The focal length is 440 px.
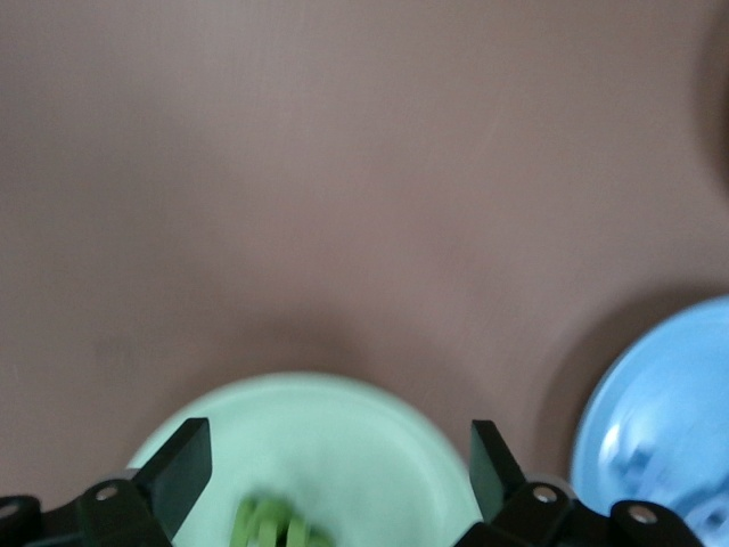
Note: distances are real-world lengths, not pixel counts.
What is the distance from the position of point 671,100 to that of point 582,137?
0.06 meters

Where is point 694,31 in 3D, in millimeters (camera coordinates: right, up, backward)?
(184, 140, -248)

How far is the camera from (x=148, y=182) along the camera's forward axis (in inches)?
9.25

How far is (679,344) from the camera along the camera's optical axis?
24.1cm

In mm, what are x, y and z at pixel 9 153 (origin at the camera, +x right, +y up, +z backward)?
(-189, 66, -230)

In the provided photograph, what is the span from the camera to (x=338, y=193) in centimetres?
24.1

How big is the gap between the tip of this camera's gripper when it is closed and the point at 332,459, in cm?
8.6

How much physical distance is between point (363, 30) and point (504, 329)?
0.597 feet

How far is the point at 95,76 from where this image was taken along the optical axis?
9.10 inches

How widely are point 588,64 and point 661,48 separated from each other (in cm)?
4.3

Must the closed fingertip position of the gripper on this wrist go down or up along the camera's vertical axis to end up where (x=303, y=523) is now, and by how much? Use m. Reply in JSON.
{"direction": "down", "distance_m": 0.071}

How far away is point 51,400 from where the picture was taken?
236mm

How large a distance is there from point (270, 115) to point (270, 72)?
23 millimetres

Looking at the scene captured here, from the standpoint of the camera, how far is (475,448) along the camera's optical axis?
0.464 ft

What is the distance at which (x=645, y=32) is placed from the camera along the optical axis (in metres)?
0.25

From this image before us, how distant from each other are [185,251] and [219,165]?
1.95 inches

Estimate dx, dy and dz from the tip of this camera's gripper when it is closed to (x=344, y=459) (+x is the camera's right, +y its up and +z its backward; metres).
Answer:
(-0.003, -0.037, -0.078)

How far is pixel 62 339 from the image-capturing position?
0.23 meters

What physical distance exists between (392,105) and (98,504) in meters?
0.22

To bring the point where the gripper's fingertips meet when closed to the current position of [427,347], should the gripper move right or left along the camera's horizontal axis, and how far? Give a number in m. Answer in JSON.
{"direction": "right", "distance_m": 0.044}

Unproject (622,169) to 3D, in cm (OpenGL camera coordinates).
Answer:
(14.5, 6.2, -24.9)

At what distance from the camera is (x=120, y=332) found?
23.7 centimetres
